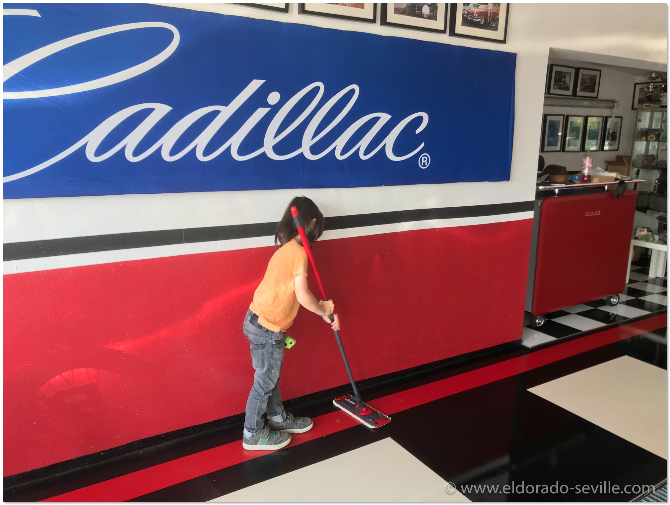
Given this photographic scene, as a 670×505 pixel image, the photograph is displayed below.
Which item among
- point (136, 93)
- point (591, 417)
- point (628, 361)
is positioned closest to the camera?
point (136, 93)

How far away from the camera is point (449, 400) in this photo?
285 cm

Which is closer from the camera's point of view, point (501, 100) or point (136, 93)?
point (136, 93)

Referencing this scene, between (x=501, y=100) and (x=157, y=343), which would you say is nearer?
(x=157, y=343)

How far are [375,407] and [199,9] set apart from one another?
2.13 metres

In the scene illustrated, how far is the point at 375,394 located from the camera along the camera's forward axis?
9.57 ft

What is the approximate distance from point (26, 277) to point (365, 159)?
5.34 ft

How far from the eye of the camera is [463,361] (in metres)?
3.37

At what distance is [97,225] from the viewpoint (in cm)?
207

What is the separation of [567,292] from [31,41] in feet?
12.5

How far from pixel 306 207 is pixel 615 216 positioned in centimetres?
298

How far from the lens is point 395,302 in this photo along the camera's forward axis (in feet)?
9.78

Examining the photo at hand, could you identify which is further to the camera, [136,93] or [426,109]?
[426,109]

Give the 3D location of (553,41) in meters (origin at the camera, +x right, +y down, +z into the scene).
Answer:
(1.42, -1.36, 3.27)

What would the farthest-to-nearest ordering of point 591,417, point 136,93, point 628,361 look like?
point 628,361
point 591,417
point 136,93

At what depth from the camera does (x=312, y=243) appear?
256 cm

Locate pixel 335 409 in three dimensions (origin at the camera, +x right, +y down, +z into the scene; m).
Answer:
(0.00, 0.85, 2.74)

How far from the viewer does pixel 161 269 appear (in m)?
2.23

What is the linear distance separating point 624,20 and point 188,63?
10.4ft

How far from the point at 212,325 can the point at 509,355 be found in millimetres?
2108

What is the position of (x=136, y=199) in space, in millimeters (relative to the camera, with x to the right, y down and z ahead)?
(-838, -223, 2129)

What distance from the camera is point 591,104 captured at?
528 cm

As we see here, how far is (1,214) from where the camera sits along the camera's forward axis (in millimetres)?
1887
